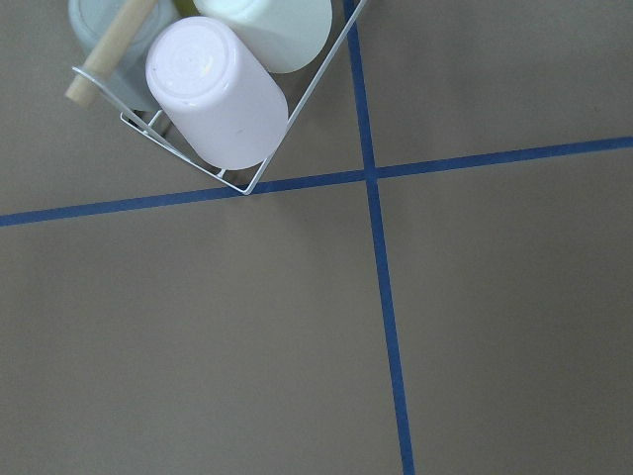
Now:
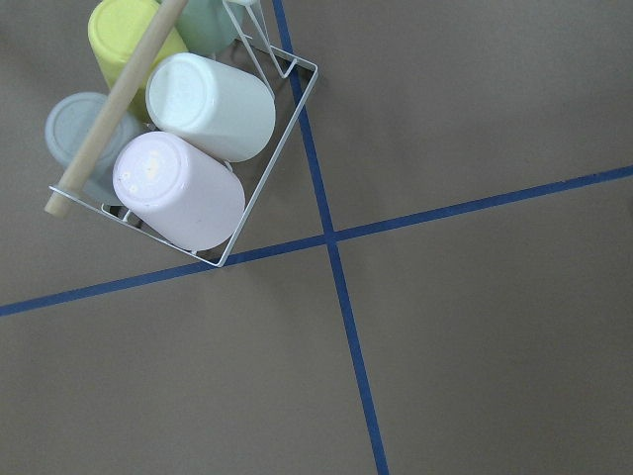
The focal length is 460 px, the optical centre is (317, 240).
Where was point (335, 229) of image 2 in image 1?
[377, 164]
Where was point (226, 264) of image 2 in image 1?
[254, 192]
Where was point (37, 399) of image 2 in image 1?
[40, 317]
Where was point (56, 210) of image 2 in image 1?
[79, 97]
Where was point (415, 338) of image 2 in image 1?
[452, 291]
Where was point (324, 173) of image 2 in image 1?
[371, 102]
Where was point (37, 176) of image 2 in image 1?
[49, 75]
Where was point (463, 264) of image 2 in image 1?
[512, 217]
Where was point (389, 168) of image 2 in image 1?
[443, 103]
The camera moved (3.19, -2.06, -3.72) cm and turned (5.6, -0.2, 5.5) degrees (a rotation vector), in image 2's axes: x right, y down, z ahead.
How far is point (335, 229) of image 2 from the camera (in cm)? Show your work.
Match in image 1: (377, 164)
Lens distortion: small
Without the rotation = (377, 164) rotated by (-5.6, 0.2, -5.5) degrees = (373, 204)
Shift in x = 373 − 335 = 38 px
Pixels from centre = 373 − 317 = 56 px
Depth = (focal length × move right − pixels from centre × move ahead) / shift = (460 × 3.19 − 56 × (-3.72)) / 38 = (1467.4 − (-208.32)) / 38 = 1675.72 / 38 = 44.1 cm
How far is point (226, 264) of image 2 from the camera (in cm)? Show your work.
Match in image 1: (254, 192)
Lens distortion: small
Without the rotation = (254, 192) rotated by (-5.6, 0.2, -5.5) degrees = (254, 243)
Shift in x = 254 − 226 = 28 px
Pixels from centre = 254 − 317 = -63 px
Depth = (focal length × move right − pixels from centre × move ahead) / shift = (460 × 3.19 − (-63) × (-3.72)) / 28 = (1467.4 − 234.36) / 28 = 1233.04 / 28 = 44.0 cm
